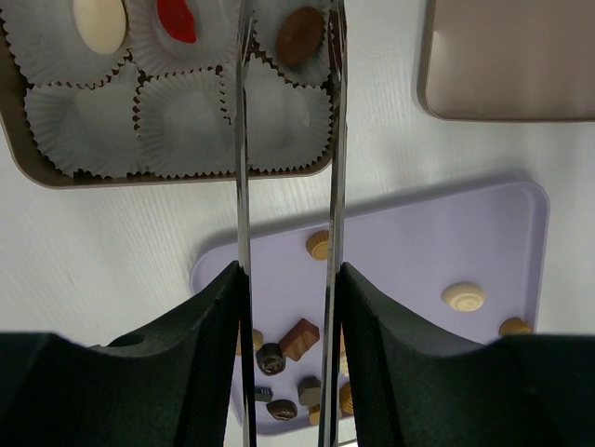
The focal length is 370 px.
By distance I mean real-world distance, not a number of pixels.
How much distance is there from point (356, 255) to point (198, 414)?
251mm

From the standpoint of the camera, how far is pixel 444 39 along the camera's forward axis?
0.257m

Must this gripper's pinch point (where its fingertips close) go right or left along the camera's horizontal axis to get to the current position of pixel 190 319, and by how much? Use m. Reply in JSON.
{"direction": "left", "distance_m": 0.022}

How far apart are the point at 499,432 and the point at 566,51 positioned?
332 millimetres

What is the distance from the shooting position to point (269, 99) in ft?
0.830

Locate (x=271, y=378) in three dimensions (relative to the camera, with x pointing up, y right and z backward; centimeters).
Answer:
(-14.9, -2.6, -35.4)

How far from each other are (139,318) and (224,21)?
0.242 meters

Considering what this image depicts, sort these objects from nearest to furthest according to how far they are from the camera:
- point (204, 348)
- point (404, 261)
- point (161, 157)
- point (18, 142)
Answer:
1. point (204, 348)
2. point (18, 142)
3. point (161, 157)
4. point (404, 261)

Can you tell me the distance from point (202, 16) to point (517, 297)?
0.362 m

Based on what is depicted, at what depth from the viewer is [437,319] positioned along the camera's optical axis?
0.350 metres

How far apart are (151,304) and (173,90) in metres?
0.176

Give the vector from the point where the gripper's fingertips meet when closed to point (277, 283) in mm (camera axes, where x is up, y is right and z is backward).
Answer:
(-31, -14, -164)

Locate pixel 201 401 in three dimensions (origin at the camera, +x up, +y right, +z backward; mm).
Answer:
(-35, -19, -72)

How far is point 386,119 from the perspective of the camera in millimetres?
273

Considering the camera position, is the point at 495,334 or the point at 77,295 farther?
the point at 495,334

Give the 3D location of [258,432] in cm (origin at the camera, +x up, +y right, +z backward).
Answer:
(-21.2, -4.0, -37.2)

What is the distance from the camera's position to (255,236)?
0.965 feet

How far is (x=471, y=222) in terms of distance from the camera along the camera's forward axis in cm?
31.4

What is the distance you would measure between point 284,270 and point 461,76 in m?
0.203

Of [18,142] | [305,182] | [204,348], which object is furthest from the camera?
[305,182]

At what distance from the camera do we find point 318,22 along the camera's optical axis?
0.224 metres

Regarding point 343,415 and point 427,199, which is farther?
point 343,415

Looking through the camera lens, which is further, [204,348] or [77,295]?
[77,295]

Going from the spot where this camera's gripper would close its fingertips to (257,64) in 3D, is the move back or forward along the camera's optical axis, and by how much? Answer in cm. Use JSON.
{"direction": "forward", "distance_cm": 7.7}

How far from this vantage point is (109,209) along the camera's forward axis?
0.273m

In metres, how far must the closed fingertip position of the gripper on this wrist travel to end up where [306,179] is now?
0.144

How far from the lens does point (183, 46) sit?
0.226 metres
